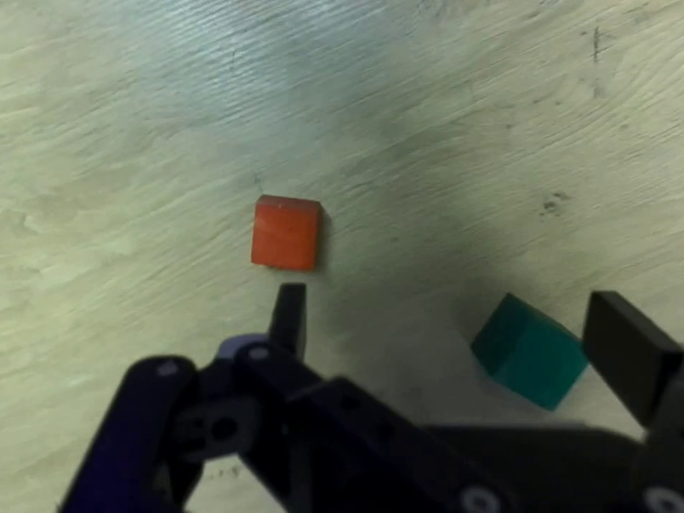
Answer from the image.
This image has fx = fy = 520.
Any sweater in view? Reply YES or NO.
NO
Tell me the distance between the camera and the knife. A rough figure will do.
I can't see the knife here.
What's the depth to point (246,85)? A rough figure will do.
13 in
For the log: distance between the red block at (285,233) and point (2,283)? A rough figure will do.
8 in
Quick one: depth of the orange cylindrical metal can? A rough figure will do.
I can't spot any orange cylindrical metal can.
